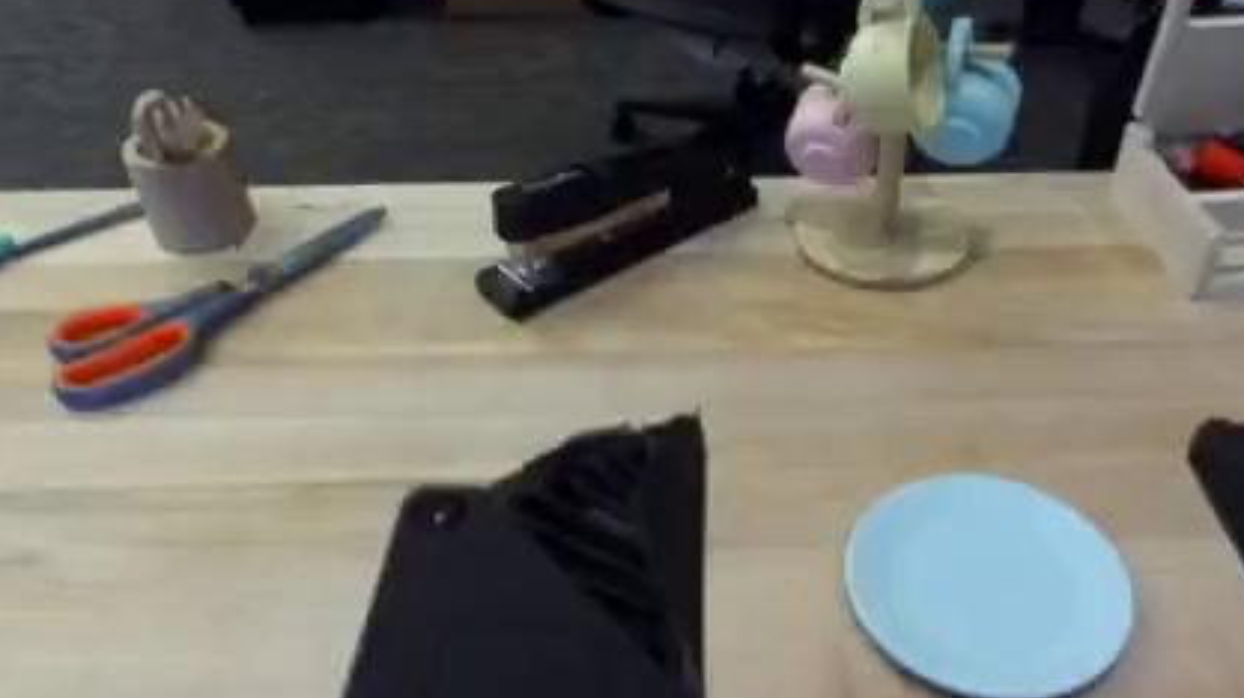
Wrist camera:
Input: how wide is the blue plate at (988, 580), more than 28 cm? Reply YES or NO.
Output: NO
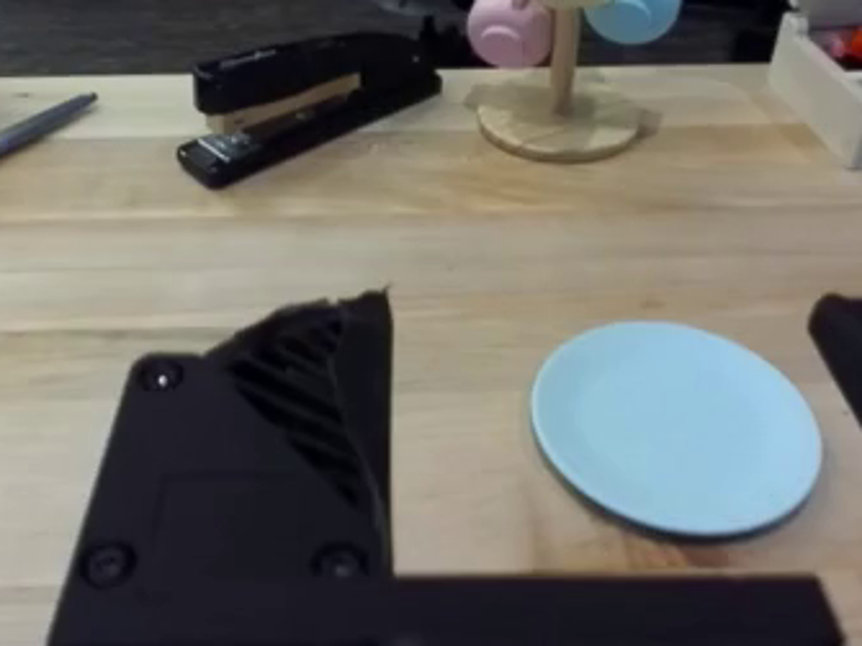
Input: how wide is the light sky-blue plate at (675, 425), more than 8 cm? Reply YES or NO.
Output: YES
